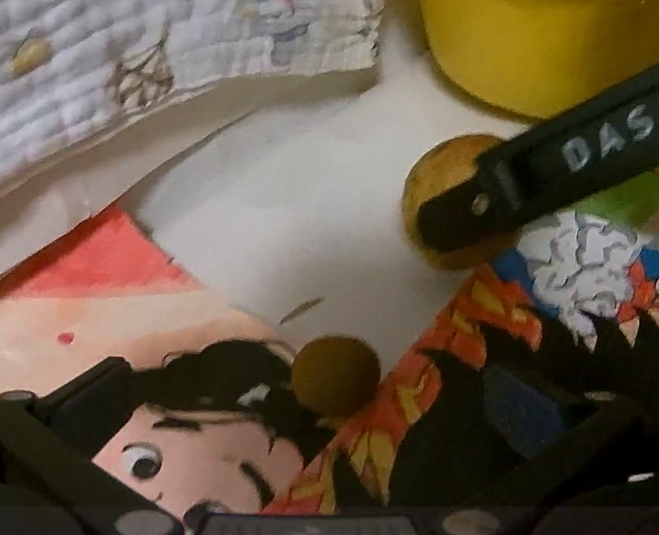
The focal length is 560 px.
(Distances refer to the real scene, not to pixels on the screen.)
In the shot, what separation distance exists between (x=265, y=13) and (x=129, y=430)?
18.9 cm

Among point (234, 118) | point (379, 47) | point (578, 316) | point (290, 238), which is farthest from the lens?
point (379, 47)

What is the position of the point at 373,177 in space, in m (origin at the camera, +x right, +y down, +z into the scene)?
(0.023, -0.047, 0.287)

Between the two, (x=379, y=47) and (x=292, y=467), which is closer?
(x=292, y=467)

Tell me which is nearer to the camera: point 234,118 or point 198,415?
point 198,415

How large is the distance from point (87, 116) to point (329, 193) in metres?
0.13

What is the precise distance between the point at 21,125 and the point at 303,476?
0.16 m

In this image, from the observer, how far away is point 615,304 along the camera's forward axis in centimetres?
20.4

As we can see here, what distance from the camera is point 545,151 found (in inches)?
4.75

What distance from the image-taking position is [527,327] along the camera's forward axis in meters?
0.20

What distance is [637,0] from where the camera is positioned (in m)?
0.21

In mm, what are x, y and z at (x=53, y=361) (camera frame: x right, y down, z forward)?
(-115, 41, 211)

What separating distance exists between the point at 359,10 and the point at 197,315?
0.19 meters

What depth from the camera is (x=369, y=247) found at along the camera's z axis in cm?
24.8

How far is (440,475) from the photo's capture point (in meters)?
0.16

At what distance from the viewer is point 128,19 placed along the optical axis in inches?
7.61

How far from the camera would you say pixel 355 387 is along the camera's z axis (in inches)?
7.04

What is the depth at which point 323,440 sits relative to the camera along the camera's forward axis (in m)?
0.18

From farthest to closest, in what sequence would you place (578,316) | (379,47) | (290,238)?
(379,47) > (290,238) > (578,316)

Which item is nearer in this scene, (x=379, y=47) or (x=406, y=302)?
(x=406, y=302)

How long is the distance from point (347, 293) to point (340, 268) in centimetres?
1.6

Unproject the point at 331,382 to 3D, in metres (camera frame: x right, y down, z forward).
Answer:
(0.001, 0.037, 0.177)
